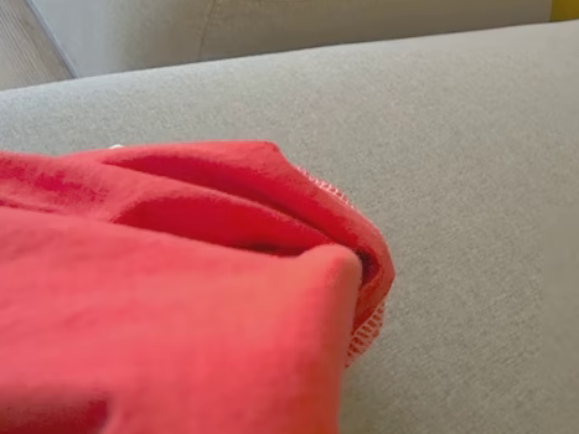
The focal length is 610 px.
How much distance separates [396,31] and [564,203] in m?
0.30

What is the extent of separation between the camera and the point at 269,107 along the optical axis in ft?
1.51

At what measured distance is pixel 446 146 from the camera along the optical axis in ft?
1.50

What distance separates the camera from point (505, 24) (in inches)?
28.07

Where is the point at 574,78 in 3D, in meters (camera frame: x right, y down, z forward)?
(0.279, -0.137, 0.562)

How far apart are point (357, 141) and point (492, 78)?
17.5cm

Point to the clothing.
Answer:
[30, 352]

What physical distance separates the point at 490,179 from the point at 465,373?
165 mm

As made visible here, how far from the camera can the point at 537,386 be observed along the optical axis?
13.25 inches

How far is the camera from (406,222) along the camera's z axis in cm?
39.8

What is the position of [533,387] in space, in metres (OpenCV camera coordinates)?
(0.137, 0.099, 0.336)

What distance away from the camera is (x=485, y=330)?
0.35m

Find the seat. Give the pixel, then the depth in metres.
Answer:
[538,129], 0.492 metres

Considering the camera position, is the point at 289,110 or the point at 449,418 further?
the point at 289,110

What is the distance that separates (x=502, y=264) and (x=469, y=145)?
0.11 meters

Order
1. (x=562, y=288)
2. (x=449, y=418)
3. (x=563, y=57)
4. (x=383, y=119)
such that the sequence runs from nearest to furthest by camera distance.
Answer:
(x=449, y=418)
(x=562, y=288)
(x=383, y=119)
(x=563, y=57)

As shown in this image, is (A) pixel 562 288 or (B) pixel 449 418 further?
(A) pixel 562 288

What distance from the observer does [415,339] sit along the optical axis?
34.0cm

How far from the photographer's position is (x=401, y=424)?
308mm
